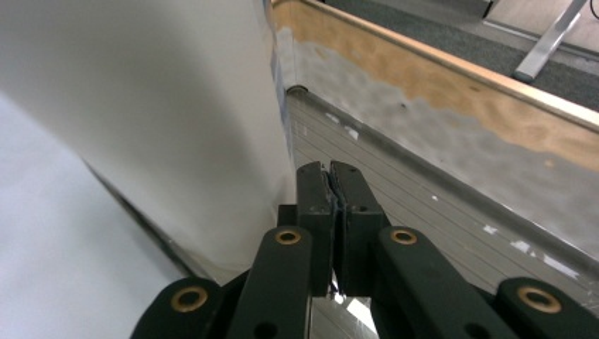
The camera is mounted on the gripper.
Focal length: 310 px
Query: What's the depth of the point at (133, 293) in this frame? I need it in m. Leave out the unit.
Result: 0.177
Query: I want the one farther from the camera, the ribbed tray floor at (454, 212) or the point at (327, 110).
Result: point at (327, 110)
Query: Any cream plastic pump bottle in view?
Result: Nope.
